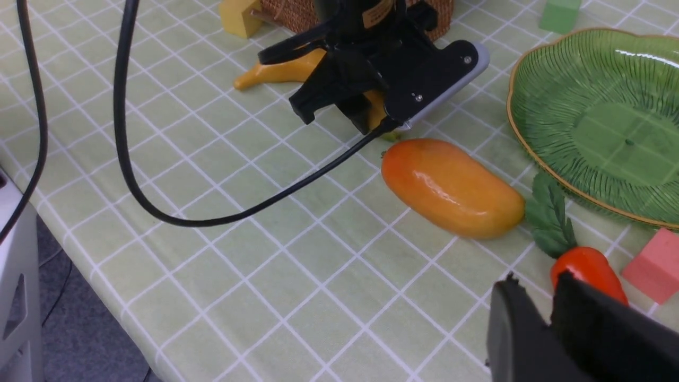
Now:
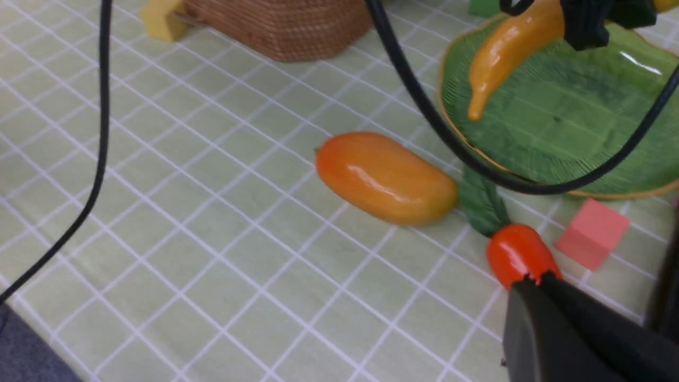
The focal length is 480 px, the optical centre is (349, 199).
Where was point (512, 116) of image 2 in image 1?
[582, 136]
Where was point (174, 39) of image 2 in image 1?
[249, 35]
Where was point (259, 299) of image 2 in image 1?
[318, 294]
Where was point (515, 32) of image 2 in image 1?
moved
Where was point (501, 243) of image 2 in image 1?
[567, 265]
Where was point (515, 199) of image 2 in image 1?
[581, 221]
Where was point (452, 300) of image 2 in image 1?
hidden
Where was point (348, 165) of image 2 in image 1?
[414, 171]
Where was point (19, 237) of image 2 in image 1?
[98, 213]
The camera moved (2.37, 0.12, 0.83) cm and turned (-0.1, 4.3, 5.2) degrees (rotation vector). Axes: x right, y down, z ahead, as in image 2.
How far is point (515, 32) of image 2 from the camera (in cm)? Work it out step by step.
Match in image 1: it moved, so can't triangulate
Depth by eye ≈ 36.7 cm
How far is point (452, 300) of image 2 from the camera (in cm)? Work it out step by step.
Match in image 1: hidden, so can't triangulate
Depth by eye ≈ 36.9 cm
